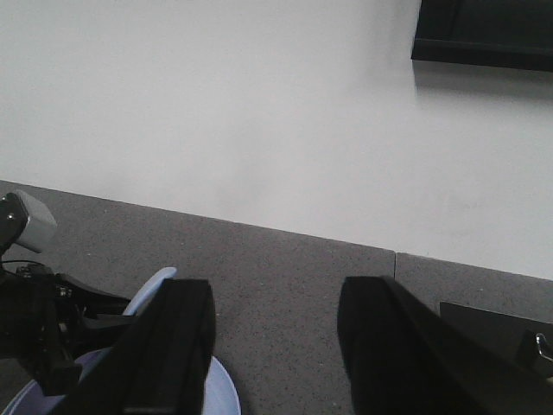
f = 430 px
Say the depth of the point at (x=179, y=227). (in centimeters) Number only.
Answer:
73.8
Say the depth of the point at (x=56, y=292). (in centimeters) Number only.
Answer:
34.7
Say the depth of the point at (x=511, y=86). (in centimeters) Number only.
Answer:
54.3
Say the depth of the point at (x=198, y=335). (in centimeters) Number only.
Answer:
8.7
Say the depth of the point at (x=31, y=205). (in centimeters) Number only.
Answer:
33.1
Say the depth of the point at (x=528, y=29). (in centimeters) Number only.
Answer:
46.6
